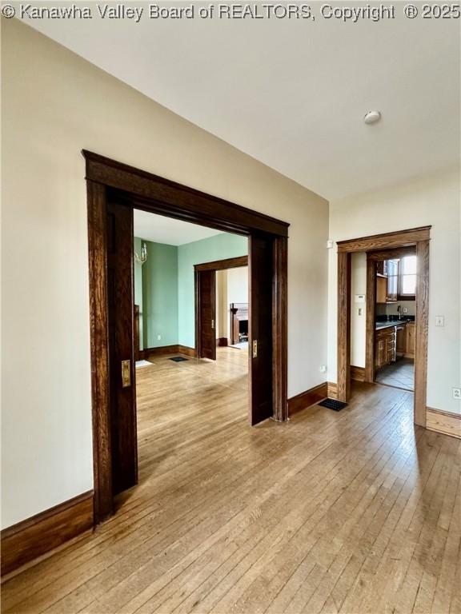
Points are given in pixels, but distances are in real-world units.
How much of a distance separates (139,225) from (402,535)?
5.34 meters

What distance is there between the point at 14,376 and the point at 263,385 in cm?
234

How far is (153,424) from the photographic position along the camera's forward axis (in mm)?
2955

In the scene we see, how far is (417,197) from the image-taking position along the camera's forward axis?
115 inches

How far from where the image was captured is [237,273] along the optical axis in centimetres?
857

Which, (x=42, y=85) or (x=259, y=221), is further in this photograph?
(x=259, y=221)

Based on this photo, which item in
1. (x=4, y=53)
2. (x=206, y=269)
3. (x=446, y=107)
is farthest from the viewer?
(x=206, y=269)

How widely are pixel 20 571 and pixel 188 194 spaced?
2.53 m

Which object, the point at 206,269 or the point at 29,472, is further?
the point at 206,269

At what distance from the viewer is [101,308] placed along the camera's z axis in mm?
1610

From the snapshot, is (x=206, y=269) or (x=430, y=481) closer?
(x=430, y=481)

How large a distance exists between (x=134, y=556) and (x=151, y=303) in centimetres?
545

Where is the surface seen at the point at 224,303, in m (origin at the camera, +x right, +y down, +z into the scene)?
(-0.20, -0.12, 8.41)

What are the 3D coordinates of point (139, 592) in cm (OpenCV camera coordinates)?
(-45, 142, 125)

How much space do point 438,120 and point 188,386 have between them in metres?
4.37

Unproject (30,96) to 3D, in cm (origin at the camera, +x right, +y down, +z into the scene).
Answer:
(-108, -114, 136)

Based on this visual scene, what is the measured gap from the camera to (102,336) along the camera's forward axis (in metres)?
1.62

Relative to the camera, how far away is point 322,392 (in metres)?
3.60

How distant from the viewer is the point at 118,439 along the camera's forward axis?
6.01ft

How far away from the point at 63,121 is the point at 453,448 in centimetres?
415

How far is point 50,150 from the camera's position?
1.42 metres

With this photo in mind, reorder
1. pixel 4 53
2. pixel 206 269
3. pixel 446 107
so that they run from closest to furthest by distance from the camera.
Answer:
pixel 4 53, pixel 446 107, pixel 206 269

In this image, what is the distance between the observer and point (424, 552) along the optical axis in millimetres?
1454
